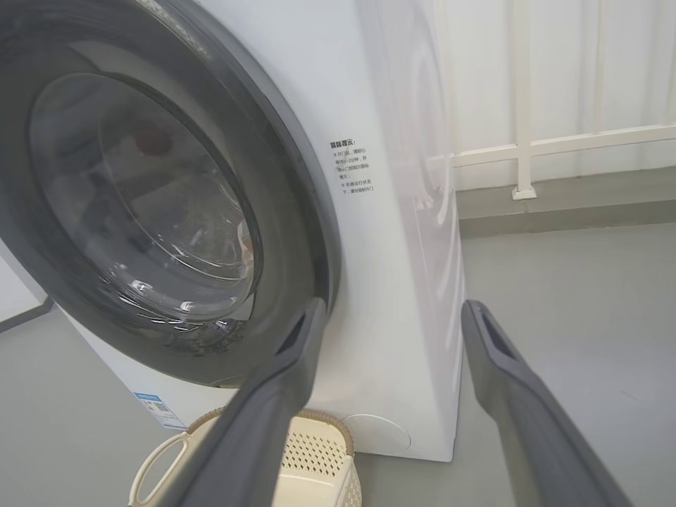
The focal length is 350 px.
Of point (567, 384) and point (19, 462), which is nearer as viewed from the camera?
point (567, 384)

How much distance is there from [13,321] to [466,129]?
78.73 inches

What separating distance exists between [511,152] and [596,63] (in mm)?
343

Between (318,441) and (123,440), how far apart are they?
1.697ft

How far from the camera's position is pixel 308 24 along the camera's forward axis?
264 mm

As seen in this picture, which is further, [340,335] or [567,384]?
[567,384]

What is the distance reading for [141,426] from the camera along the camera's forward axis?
79.3 centimetres

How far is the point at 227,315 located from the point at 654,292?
0.883 metres

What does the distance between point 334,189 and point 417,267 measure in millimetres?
120

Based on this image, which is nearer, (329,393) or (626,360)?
(329,393)

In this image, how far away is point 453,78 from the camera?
1.153 metres

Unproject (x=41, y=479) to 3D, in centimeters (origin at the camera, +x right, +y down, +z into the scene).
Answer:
(-62.4, 47.5, 73.5)

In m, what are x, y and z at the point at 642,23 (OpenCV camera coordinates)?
(0.858, -0.659, 0.896)

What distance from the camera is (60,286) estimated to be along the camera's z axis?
0.511m

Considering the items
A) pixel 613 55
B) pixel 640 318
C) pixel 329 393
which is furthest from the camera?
pixel 613 55

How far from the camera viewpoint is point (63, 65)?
34.5 centimetres

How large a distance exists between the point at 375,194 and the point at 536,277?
743mm

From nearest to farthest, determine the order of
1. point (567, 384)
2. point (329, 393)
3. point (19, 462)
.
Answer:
point (329, 393) < point (567, 384) < point (19, 462)

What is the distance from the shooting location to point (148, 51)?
291 millimetres

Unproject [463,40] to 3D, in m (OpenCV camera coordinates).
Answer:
(0.395, -0.676, 1.097)

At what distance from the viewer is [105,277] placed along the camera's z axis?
51.4 cm

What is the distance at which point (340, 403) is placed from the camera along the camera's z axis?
489 mm

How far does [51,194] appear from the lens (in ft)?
1.568
